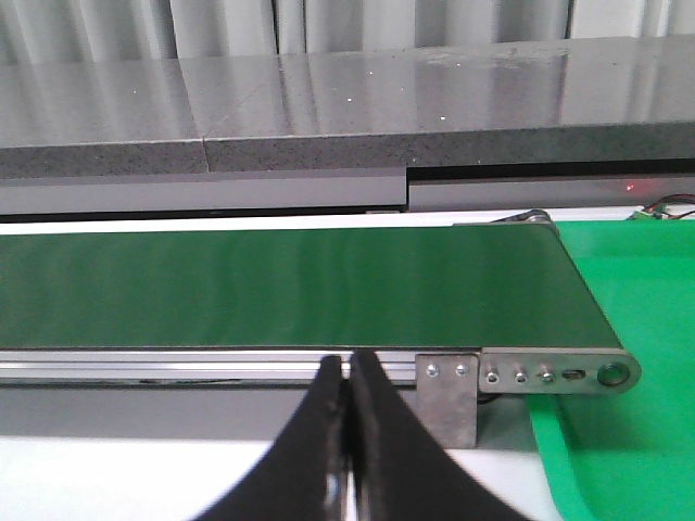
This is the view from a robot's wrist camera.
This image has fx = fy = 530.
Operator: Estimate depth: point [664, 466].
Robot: 28.8 centimeters
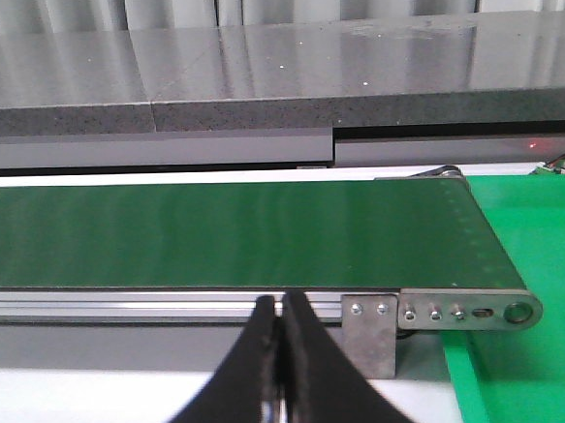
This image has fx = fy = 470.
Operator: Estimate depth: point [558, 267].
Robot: 39.4 centimeters
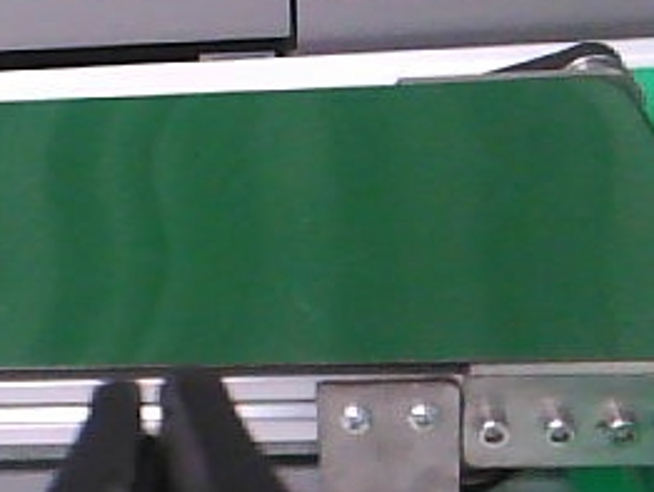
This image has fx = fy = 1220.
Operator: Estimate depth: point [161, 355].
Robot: 29.8 centimeters
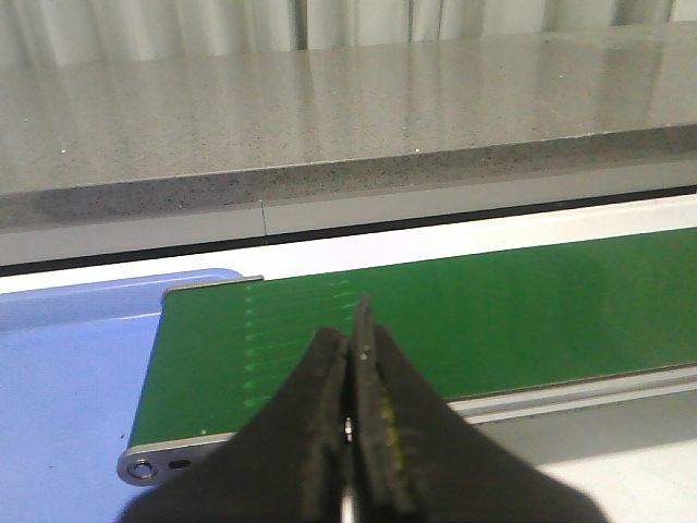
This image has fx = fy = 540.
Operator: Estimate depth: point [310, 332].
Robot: 37.0 centimeters
